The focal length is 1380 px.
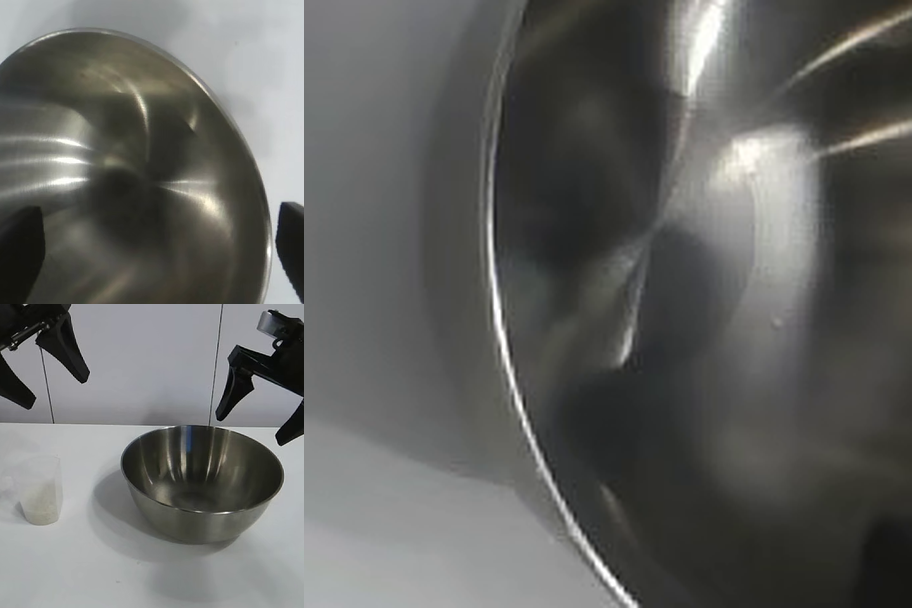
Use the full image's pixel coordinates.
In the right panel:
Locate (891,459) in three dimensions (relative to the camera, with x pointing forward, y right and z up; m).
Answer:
(0.354, 0.069, -0.039)

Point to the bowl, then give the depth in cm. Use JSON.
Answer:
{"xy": [836, 200], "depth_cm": 36.8}

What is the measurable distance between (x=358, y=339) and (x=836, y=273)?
125 millimetres

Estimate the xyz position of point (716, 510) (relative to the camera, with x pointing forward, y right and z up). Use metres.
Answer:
(0.350, 0.026, -0.051)

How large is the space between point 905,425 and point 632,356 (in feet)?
0.226

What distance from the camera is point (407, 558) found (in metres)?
0.344

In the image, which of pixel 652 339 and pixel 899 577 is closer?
pixel 899 577

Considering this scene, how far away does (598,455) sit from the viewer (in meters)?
0.348

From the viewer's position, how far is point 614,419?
1.158ft

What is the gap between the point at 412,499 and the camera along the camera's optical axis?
343 millimetres

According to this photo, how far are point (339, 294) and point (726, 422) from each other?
10.5cm

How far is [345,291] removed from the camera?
1.105 feet

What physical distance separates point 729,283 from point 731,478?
5.1 centimetres

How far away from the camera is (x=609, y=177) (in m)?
0.349

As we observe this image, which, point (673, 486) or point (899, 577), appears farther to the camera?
point (673, 486)

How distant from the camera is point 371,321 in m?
0.340

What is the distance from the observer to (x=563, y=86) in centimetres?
34.0

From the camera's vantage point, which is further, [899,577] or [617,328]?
[617,328]
